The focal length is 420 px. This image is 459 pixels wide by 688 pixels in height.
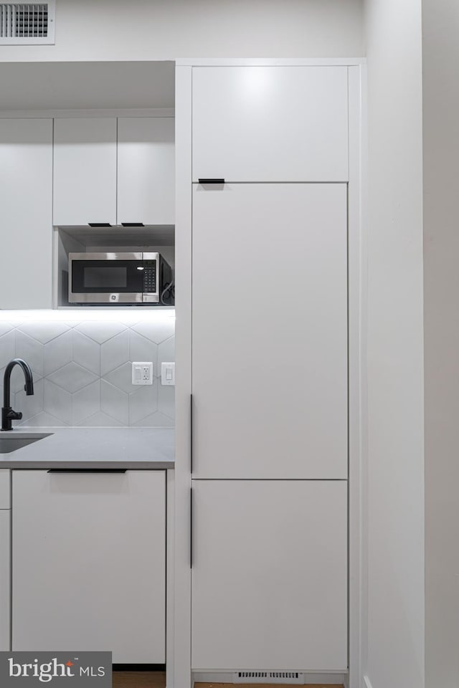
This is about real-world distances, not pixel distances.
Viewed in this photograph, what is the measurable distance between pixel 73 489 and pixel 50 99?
167cm

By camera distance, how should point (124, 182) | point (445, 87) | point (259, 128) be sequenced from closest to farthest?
point (445, 87), point (259, 128), point (124, 182)

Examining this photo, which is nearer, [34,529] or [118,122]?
[34,529]

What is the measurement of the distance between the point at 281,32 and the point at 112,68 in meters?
0.67

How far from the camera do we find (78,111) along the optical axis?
6.30ft

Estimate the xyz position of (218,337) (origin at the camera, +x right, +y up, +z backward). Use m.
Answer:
(-0.04, 0.02, -1.57)

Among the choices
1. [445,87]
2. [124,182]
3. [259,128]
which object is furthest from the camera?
[124,182]

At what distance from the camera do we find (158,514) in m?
1.59

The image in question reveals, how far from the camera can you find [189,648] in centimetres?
155

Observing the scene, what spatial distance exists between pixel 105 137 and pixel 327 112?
100 cm

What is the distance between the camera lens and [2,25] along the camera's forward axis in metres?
1.67

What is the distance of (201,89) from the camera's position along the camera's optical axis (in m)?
1.56

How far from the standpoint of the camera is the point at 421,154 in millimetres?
1075

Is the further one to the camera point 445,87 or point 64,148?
point 64,148

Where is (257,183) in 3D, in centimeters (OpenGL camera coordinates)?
(11, 60, -156)

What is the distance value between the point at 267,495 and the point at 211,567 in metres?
0.34

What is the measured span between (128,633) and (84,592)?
22 cm

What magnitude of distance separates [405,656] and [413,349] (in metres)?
0.85

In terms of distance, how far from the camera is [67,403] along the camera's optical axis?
224 centimetres

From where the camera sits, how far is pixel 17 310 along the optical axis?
1982 millimetres

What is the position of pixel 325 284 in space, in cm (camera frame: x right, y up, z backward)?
(36, 22, -157)

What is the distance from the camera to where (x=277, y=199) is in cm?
156

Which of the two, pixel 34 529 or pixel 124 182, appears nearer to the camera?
pixel 34 529
